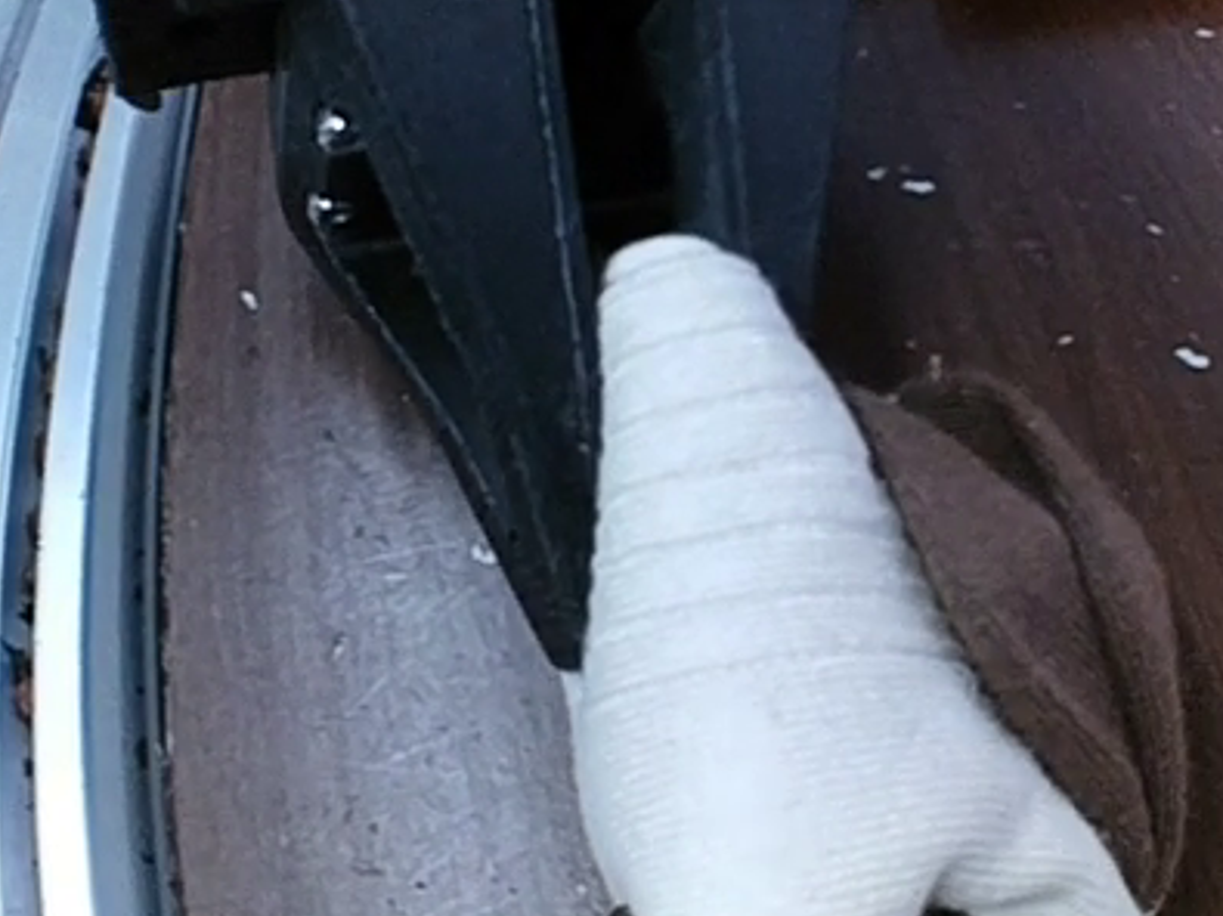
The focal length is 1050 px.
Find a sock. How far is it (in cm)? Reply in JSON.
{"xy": [753, 734], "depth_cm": 7.7}
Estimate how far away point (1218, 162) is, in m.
0.16
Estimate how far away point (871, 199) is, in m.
0.16
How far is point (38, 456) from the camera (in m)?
0.15
